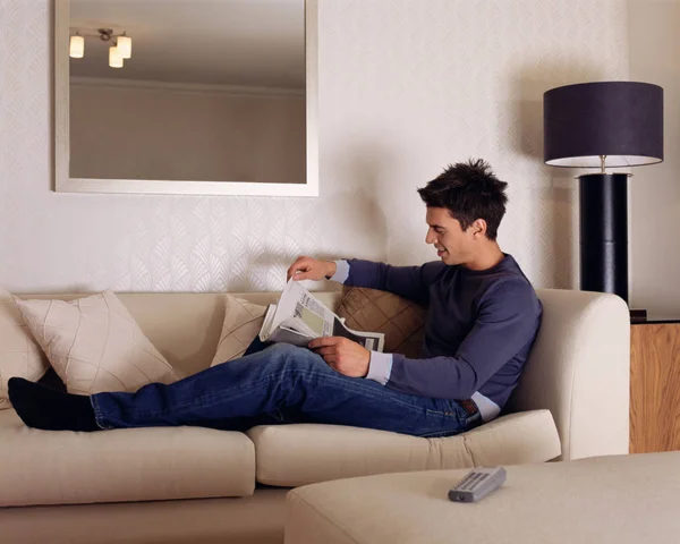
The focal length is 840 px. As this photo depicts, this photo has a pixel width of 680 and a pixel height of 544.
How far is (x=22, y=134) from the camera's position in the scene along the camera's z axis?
2947 millimetres

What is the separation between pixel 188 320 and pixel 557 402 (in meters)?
1.24

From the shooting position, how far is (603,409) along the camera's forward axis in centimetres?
228

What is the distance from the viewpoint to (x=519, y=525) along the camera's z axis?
120cm

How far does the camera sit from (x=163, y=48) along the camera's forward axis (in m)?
3.09

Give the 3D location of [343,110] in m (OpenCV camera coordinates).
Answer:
(0.02, -0.62, 3.21)

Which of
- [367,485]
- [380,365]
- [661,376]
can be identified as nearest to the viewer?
[367,485]

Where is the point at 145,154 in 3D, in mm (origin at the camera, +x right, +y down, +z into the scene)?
(-708, -427, 3059)

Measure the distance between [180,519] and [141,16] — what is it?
76.3 inches

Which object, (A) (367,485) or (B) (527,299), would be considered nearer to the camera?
(A) (367,485)

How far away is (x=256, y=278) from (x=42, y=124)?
0.94 metres

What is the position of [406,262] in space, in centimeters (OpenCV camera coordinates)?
(26, -4, 328)

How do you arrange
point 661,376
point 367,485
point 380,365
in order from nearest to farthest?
point 367,485 → point 380,365 → point 661,376

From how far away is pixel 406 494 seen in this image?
138cm

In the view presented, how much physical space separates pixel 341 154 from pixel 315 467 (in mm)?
1484

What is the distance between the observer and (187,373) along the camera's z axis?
2.77 m

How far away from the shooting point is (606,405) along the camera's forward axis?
7.49 feet

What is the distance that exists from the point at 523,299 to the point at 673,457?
0.76 meters

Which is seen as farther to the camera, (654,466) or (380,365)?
(380,365)

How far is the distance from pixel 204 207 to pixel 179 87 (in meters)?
0.45

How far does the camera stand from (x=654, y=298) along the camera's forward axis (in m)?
3.58

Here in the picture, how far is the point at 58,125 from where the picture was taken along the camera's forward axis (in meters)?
2.95

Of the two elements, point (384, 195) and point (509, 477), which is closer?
point (509, 477)
